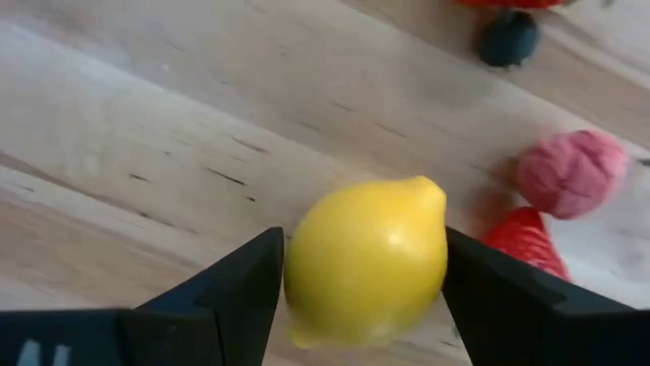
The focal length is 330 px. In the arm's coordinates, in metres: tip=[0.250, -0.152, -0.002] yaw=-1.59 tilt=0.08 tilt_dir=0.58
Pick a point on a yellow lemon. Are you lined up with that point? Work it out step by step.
Yellow lemon: pixel (367, 258)
Going straight down, the gripper lands at: (363, 241)
Offset right in the picture ≈ 0.000 m
Offset up in the picture ≈ 0.010 m (measured in the arm's xy plane; from this camera angle, the point appears below the landing spot)
Picture right, in the arm's axes = (cos(yaw), sin(yaw)) = (cos(-1.59), sin(-1.59)) = (-0.019, -1.000)
Picture up, in the arm's axes = (-sin(yaw), cos(yaw)) = (1.000, -0.019)
Move = offset right · picture right + offset up · picture up = 0.000 · (-0.019, -1.000) + 0.010 · (1.000, -0.019) = (0.010, 0.000) m
Target = tip + move = (0.250, -0.152) + (0.010, 0.000) = (0.260, -0.152) m
Distance to move = √(0.010² + 0.000²) = 0.010 m
Lined up (within 0.02 m)? 0.010 < 0.02, so yes
